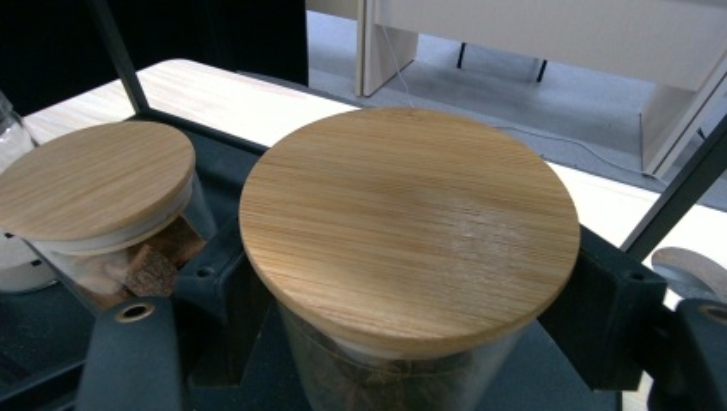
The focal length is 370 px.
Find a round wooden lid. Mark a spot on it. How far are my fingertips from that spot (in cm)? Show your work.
Where the fingertips would meet: at (392, 227), depth ≈ 11.2 cm
Round wooden lid: at (410, 230), depth ≈ 6.0 cm
Forward = object depth - fingertip depth = 6.0 - 11.2 = -5.2 cm
Right of the fingertips ≈ -0.1 cm
Down from the fingertips ≈ -0.3 cm
Distance = sqrt(forward^2 + right^2 + down^2) = sqrt((-5.2)^2 + (-0.1)^2 + (-0.3)^2) = 5.2 cm
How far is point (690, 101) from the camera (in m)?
1.198
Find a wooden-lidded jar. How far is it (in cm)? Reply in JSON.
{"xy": [102, 197], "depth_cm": 12.8}
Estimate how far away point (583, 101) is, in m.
1.813
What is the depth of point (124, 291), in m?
0.146
